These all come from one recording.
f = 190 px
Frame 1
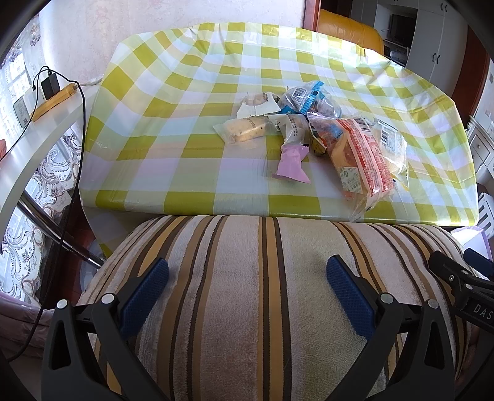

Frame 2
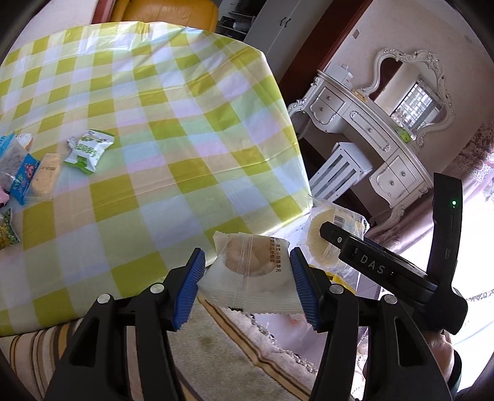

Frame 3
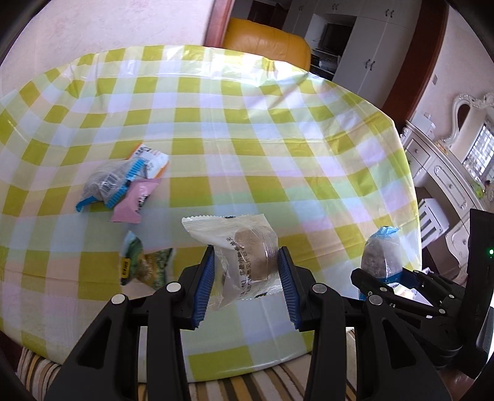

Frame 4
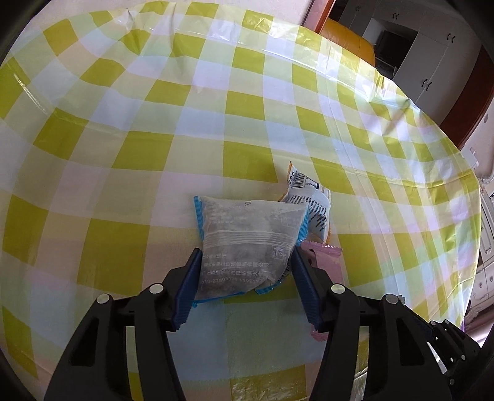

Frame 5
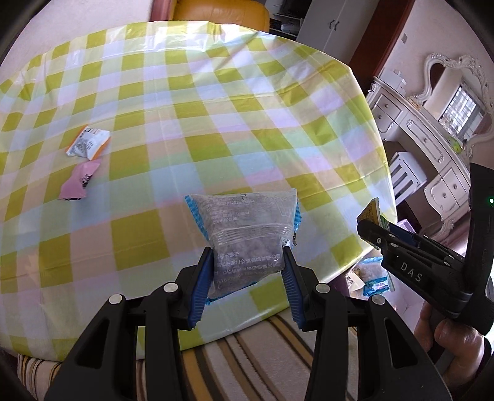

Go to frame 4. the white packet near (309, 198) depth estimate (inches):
6.0
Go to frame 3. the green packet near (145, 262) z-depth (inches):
5.6
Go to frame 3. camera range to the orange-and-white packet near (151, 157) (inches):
9.3
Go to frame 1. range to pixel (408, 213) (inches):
7.6
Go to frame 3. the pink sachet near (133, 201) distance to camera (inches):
7.3
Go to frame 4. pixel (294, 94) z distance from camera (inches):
11.2
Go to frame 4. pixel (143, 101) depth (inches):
7.6
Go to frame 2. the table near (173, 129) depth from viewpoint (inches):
11.4
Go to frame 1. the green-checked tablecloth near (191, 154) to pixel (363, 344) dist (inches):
10.3
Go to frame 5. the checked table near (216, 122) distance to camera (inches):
11.6
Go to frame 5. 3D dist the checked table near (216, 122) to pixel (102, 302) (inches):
11.7
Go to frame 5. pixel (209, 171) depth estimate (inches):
9.2
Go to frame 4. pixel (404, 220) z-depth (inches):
9.0
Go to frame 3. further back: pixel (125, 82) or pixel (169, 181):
pixel (125, 82)
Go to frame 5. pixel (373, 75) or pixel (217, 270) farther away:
pixel (373, 75)
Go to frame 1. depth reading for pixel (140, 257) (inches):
4.8
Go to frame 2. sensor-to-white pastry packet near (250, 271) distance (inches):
4.1
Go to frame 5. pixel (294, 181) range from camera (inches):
10.4
